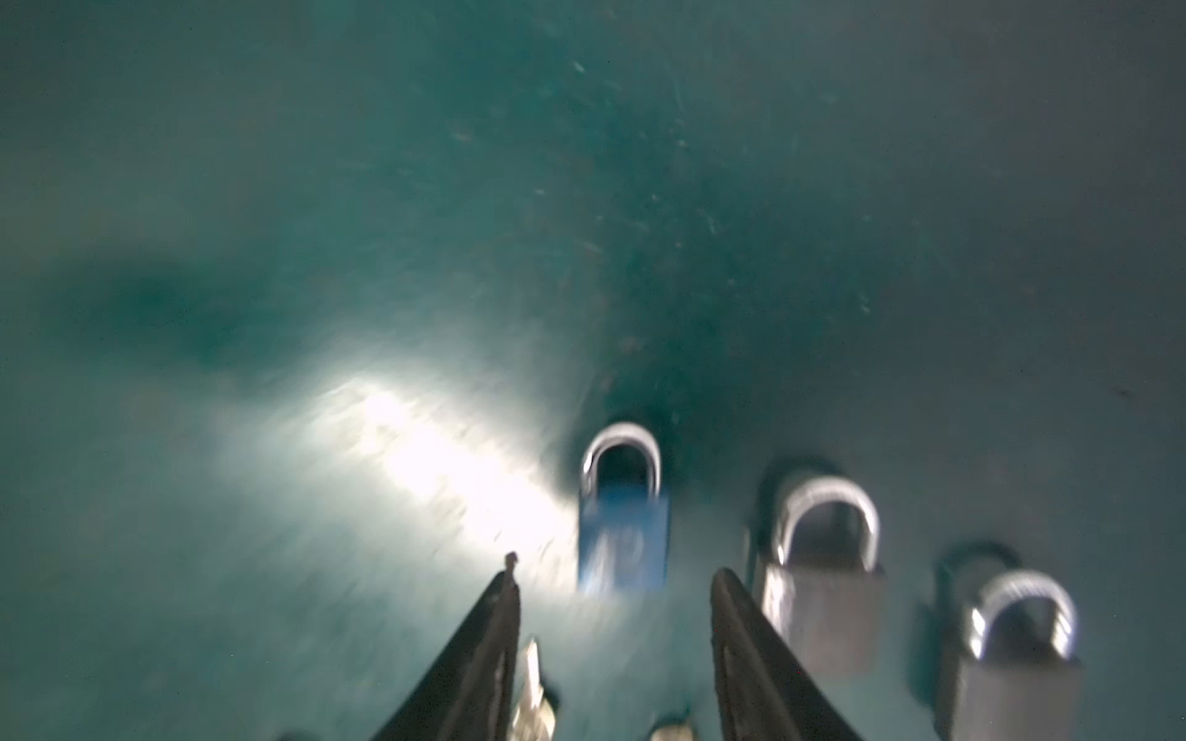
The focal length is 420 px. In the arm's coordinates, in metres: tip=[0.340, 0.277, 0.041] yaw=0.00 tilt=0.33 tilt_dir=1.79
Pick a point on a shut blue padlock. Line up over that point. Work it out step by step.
Shut blue padlock: at (622, 538)
Spot straight below the gripper: (615, 548)
Error right in the image ≈ 0.002 m
Error up in the image ≈ 0.002 m
Image right, in the arm's axes = (cos(yaw), sin(yaw)) = (cos(0.00), sin(0.00)) = (1.000, 0.000)
Image up, in the arm's axes = (-sin(yaw), cos(yaw)) = (0.000, 1.000)
Move = error right × image right + error up × image up = 0.002 × (1.000, 0.000) + 0.002 × (0.000, 1.000) = (0.002, 0.002) m
New position = tip + move = (0.340, 0.277) + (0.002, 0.002) = (0.342, 0.279) m
Distance to move = √(0.002² + 0.002²) = 0.003 m
Lined up to begin with (within 0.02 m)? 0.003 < 0.02, so yes
